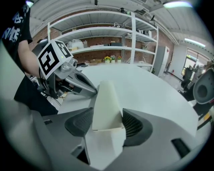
Of the spot at pixel (124,74) and the spot at pixel (137,99), which one is farther from the camera? Answer in a sentence. -> The spot at pixel (124,74) lies farther out.
I want to know how far the spot at pixel (124,74) is from the spot at pixel (84,55). Answer in a sentence. -> My estimate is 1.70 m.
How far is the spot at pixel (151,60) located from the spot at pixel (137,99)? Answer in a sentence. -> My estimate is 3.11 m.
Is the separation between the spot at pixel (92,56) and the camera under 1.1 m? Yes or no? -> No
between the spot at pixel (63,108) and the spot at pixel (84,55) which is further from camera
Answer in a sentence. -> The spot at pixel (84,55) is deeper.
Find the depth of the spot at pixel (100,40). Answer in a sentence. -> Its depth is about 1.31 m.
What is the depth value of the spot at pixel (151,60)? Answer in a sentence. -> Its depth is about 1.99 m.
From the spot at pixel (63,108), how far is the spot at pixel (100,40)? Answer in a sentence. -> I get 1.89 m.
